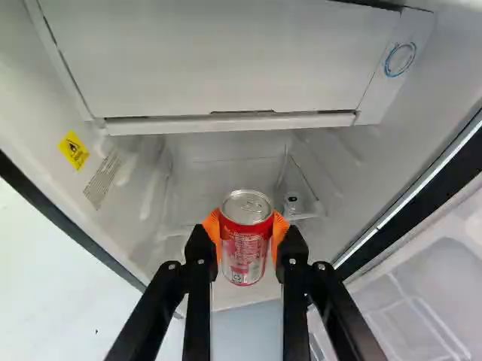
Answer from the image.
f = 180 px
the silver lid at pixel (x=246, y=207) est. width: 0.051 meters
